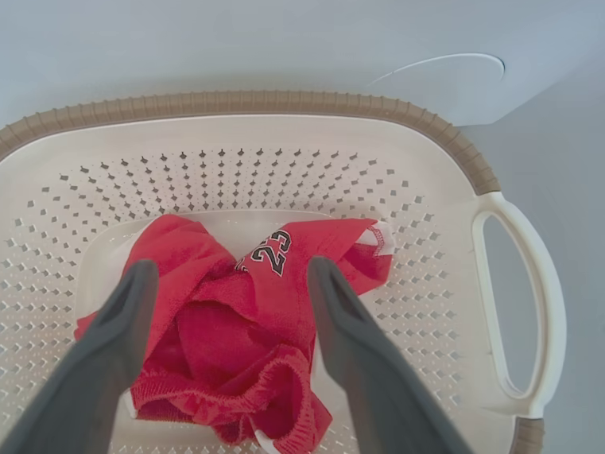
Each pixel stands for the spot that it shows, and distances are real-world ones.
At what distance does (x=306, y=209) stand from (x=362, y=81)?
113 millimetres

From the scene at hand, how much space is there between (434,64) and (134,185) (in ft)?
0.713

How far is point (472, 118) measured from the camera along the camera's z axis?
1.211 feet

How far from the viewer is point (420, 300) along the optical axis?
0.258 metres

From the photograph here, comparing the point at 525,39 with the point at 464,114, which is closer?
the point at 525,39

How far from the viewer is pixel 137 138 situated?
218 millimetres

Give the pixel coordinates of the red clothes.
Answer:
[240, 335]

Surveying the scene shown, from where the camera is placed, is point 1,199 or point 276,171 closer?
point 1,199

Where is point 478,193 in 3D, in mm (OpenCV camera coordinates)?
(88, -17, 213)

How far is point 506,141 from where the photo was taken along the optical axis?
445mm

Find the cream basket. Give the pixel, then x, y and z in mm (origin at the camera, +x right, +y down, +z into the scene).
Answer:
(216, 103), at (-48, -70, 214)

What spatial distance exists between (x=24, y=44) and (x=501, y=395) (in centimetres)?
28.1

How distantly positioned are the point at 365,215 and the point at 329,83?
95mm

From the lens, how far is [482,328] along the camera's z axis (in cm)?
22.2

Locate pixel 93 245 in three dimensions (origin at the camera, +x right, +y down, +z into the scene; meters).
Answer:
(-0.176, 0.017, 0.307)

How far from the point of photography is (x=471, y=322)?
228 millimetres

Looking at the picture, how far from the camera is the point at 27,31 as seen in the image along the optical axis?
14.5 cm

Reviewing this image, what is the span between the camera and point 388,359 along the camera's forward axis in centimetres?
7.5

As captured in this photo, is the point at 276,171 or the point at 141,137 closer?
the point at 141,137
